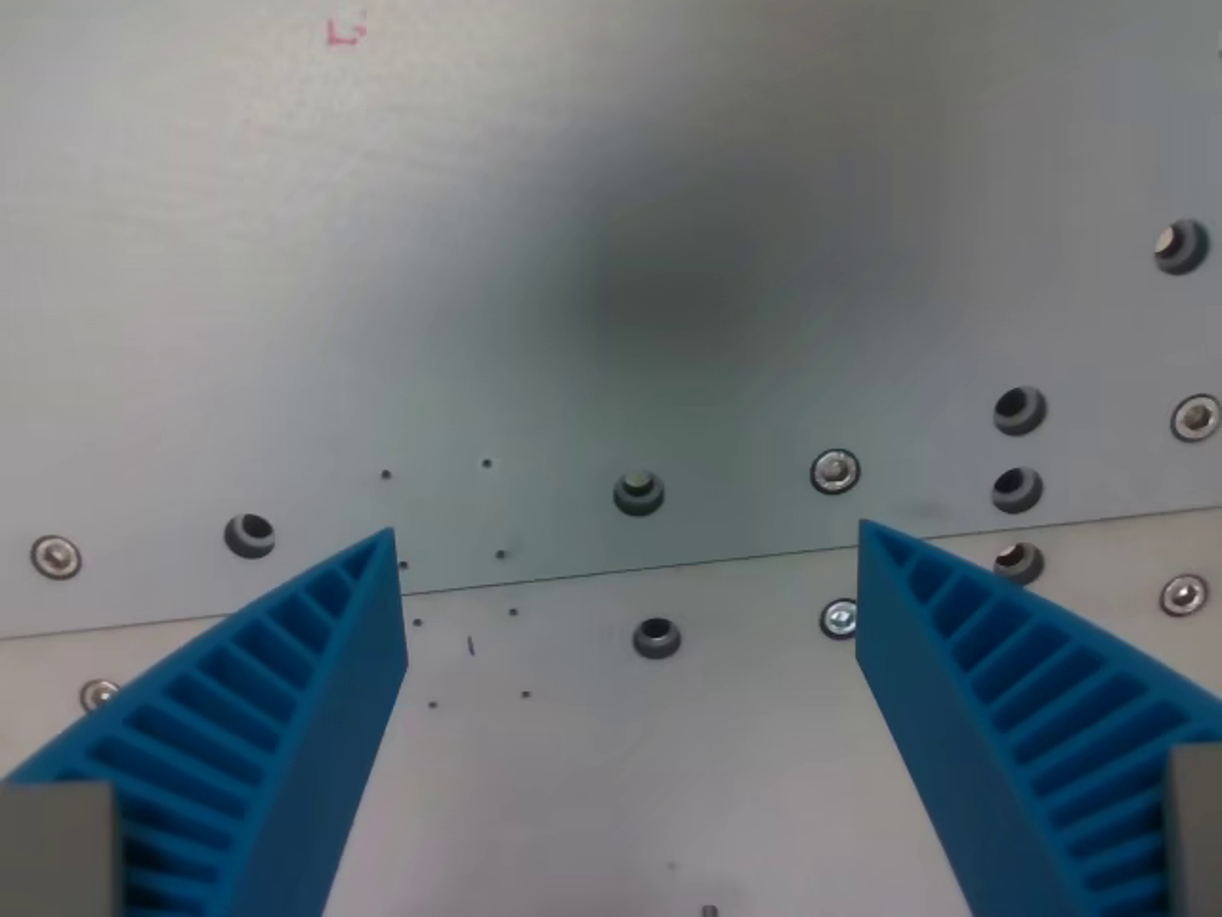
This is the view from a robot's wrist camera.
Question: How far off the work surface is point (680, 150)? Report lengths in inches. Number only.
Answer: 0.0

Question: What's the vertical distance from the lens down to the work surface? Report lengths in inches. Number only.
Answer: 15.0

